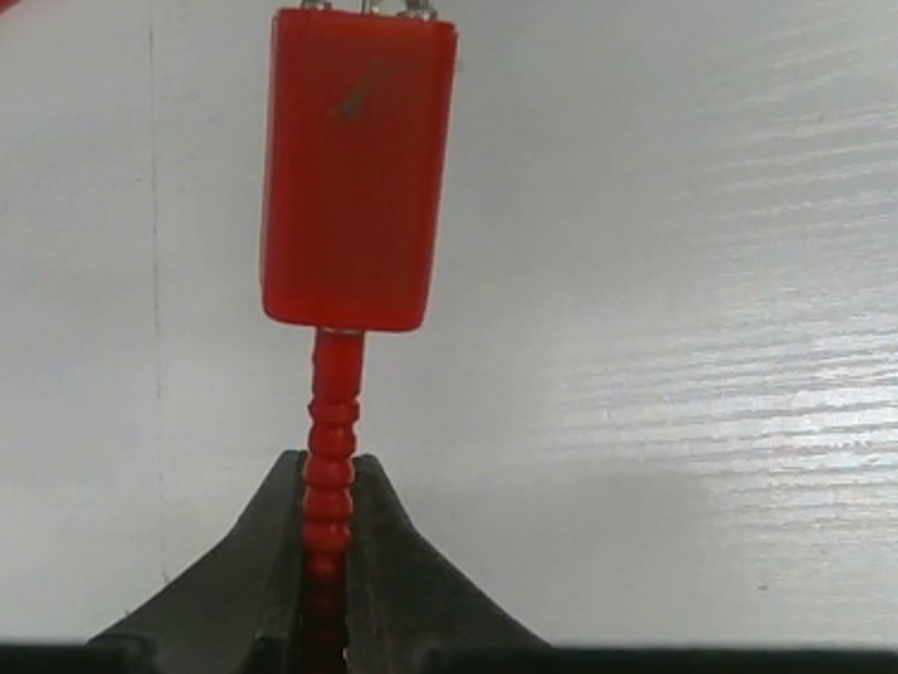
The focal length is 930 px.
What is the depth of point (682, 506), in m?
0.188
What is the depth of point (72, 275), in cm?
24.3
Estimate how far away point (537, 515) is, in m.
0.197
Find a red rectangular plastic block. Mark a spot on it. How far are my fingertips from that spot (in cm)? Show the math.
Where the fingertips would meet: at (325, 471), depth ≈ 14.9 cm
Red rectangular plastic block: at (360, 91), depth ≈ 8.7 cm
Ahead = object depth − fingertip depth = 8.7 − 14.9 = -6.2 cm
Right of the fingertips ≈ 0.5 cm
Down from the fingertips ≈ -4.3 cm
Distance = √(ahead² + right² + down²) = √((-6.2)² + 0.5² + (-4.3)²) = 7.6 cm
